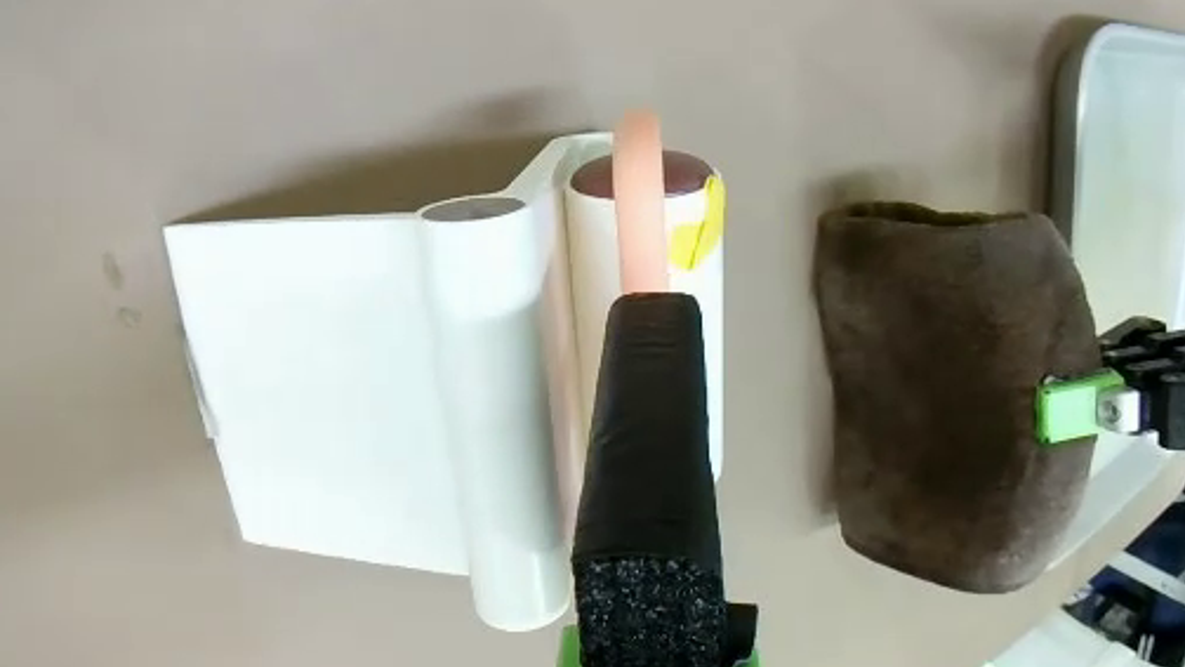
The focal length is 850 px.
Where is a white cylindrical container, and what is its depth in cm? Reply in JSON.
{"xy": [484, 255], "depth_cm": 17.5}
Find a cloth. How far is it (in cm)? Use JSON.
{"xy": [950, 314], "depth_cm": 31.5}
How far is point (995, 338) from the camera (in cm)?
30.7
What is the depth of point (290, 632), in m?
0.28
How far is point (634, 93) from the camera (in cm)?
27.9
